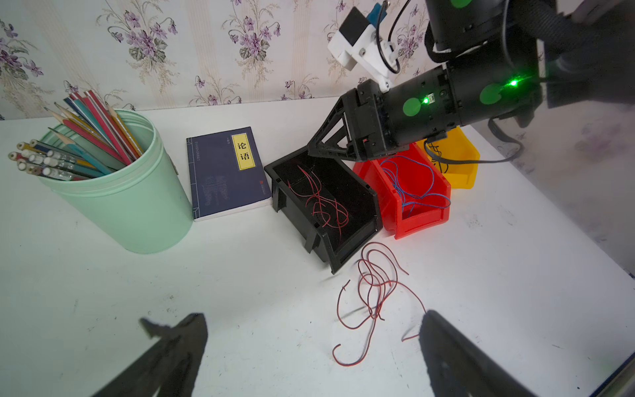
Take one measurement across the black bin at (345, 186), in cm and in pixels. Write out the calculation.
Actual size ≈ 18.4 cm
Edges: (280, 158), (363, 244)
Size in pixels = sqrt((363 - 280)^2 + (244 - 158)^2) = 120 px
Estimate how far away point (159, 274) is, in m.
0.310
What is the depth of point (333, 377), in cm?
27.9
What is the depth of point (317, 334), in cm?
30.2
